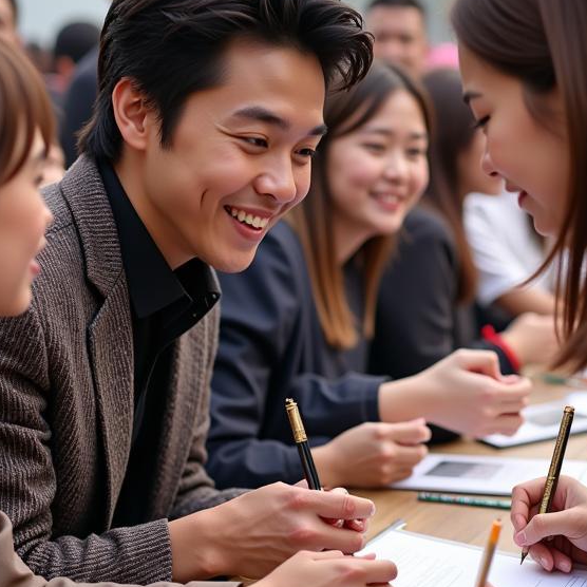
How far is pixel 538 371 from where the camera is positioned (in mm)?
3473

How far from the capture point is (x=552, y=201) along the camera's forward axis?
1327 millimetres

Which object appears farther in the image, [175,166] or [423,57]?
[423,57]

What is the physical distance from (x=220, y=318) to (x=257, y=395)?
18 cm

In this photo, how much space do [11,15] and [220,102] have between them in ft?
12.3

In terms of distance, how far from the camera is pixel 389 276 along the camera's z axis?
339 cm

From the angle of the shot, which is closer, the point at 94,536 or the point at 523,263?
the point at 94,536

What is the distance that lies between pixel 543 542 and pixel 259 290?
109cm

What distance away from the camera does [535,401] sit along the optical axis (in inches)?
119

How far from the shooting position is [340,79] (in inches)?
83.5

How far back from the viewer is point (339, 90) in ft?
7.04

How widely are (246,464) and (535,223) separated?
1013 mm

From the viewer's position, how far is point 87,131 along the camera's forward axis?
2.07 m

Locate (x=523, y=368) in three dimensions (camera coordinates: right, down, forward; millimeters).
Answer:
(689, 227, 3545)

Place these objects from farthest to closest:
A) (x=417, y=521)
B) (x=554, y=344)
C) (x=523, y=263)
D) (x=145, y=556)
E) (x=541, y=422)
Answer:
(x=523, y=263)
(x=554, y=344)
(x=541, y=422)
(x=417, y=521)
(x=145, y=556)

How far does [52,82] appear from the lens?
9.42 metres

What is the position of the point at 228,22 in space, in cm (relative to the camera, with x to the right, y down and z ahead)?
(-10, -42, 187)

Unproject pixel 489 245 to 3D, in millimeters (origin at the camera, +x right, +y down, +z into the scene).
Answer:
(725, -178, 4385)

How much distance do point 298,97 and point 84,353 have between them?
1.73ft

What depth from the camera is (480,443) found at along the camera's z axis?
260 centimetres

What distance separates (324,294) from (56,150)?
1003 mm

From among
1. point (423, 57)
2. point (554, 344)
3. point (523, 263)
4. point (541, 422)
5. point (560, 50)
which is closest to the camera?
point (560, 50)

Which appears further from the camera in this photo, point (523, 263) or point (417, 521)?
point (523, 263)
